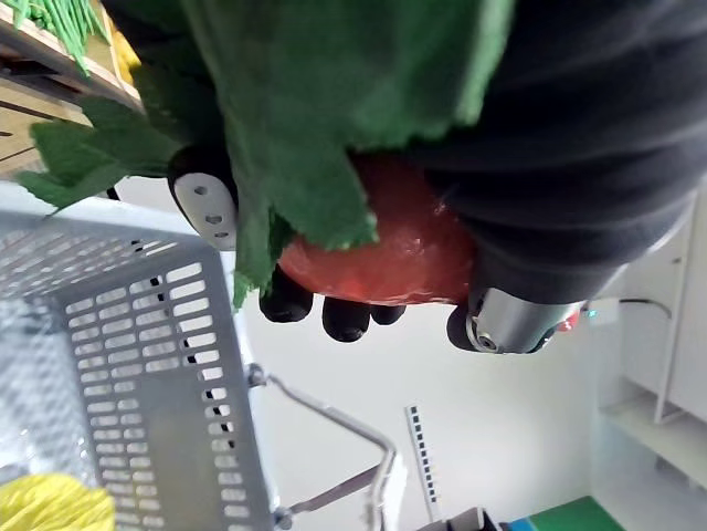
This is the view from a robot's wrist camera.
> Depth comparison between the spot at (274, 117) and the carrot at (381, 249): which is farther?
carrot at (381, 249)
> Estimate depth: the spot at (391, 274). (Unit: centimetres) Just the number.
10.1
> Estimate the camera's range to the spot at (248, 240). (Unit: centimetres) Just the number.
10.1
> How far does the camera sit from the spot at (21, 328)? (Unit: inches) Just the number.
10.9
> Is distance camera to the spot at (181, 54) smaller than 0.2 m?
Yes.
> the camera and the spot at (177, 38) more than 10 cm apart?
No.
